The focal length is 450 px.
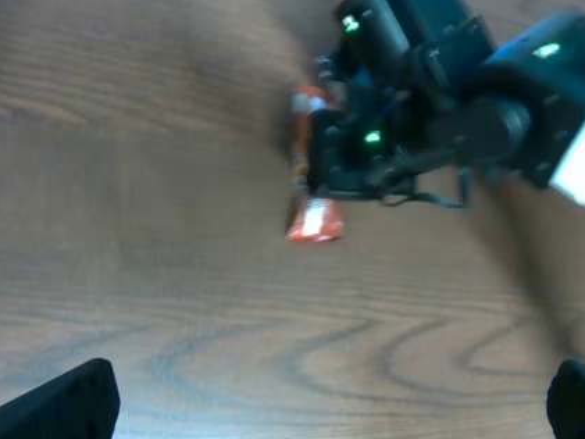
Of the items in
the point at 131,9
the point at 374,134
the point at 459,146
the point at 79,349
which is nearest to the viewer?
the point at 459,146

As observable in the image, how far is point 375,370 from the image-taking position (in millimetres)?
443

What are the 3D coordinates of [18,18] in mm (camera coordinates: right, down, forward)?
(-254, -187, 445)

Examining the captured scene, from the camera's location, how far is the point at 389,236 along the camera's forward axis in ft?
1.579

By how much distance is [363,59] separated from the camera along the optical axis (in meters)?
0.290

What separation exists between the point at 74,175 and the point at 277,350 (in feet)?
0.797

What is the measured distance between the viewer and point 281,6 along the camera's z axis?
0.519 m

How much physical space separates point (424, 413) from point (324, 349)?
0.125 m

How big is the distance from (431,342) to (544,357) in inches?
5.86

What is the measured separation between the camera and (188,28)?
484 millimetres

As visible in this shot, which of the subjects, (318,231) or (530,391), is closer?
(318,231)

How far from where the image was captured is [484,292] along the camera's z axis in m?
0.493

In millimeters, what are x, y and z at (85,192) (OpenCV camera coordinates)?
(-184, -24, 421)

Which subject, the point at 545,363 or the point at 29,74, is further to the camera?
the point at 545,363

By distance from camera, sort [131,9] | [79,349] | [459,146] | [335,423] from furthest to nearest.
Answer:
[131,9], [335,423], [79,349], [459,146]

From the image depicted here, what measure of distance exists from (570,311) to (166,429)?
1.527 ft

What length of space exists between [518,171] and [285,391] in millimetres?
293

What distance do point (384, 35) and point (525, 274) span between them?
37.5cm

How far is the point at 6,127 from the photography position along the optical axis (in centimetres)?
41.9

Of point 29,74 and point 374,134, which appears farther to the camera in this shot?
point 29,74

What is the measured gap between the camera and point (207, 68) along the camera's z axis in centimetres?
47.8

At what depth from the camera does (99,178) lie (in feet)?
1.400

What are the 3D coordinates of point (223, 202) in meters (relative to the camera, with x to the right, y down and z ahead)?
(-0.066, -0.017, 0.448)
